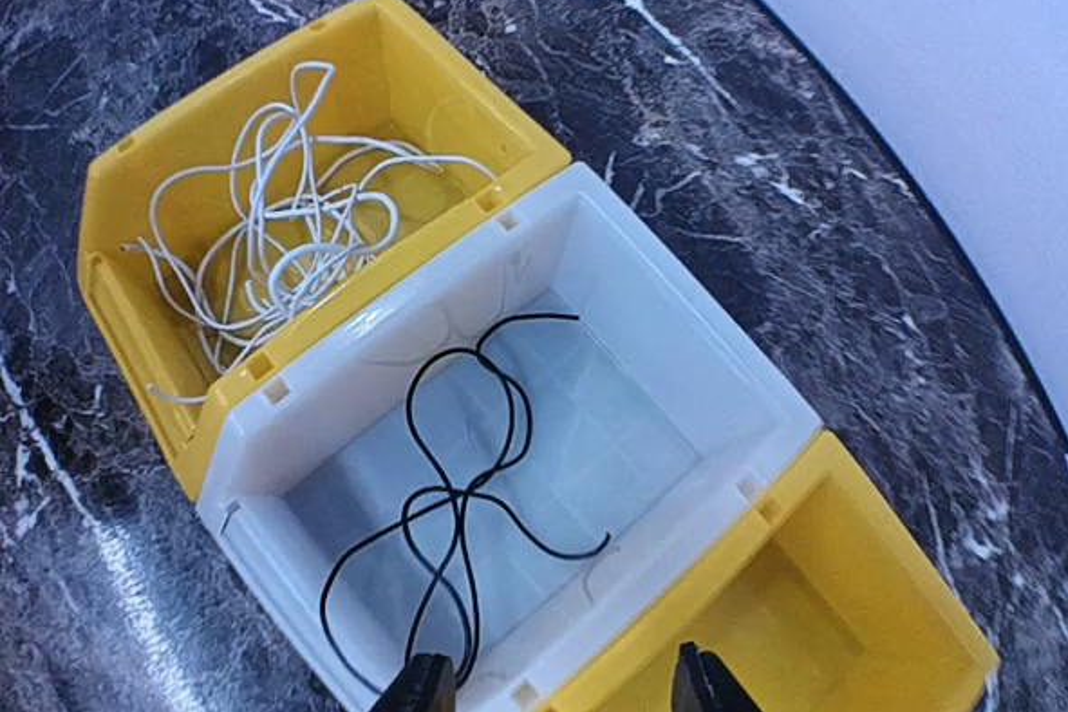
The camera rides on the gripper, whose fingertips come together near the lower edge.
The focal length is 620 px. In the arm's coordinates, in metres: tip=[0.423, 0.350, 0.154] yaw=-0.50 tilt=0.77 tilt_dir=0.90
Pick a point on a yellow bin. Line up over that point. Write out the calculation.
Yellow bin: pixel (403, 85)
Where the gripper would land: (509, 615)
Gap right in the image ≈ -0.052 m
Gap up in the image ≈ 0.201 m
Image right, in the arm's axes = (cos(yaw), sin(yaw)) = (cos(-0.50), sin(-0.50)) = (0.878, -0.479)
Image up, in the arm's axes = (-sin(yaw), cos(yaw)) = (0.479, 0.878)
Move = gap right · image right + gap up · image up = -0.052 · (0.878, -0.479) + 0.201 · (0.479, 0.878) = (0.051, 0.201) m
Target = tip + move = (0.423, 0.350) + (0.051, 0.201) = (0.474, 0.551) m
Length of the move = √(0.051² + 0.201²) = 0.207 m
Lined up already (within 0.02 m)? 0.207 ≥ 0.02, so no
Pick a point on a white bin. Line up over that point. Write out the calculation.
White bin: pixel (669, 421)
Where the gripper would land: (509, 615)
Gap right in the image ≈ 0.063 m
Gap up in the image ≈ 0.075 m
Image right, in the arm's axes = (cos(yaw), sin(yaw)) = (cos(-0.50), sin(-0.50)) = (0.878, -0.479)
Image up, in the arm's axes = (-sin(yaw), cos(yaw)) = (0.479, 0.878)
Move = gap right · image right + gap up · image up = 0.063 · (0.878, -0.479) + 0.075 · (0.479, 0.878) = (0.091, 0.036) m
Target = tip + move = (0.423, 0.350) + (0.091, 0.036) = (0.514, 0.386) m
Length of the move = √(0.091² + 0.036²) = 0.098 m
Lined up already (within 0.02 m)? 0.098 ≥ 0.02, so no
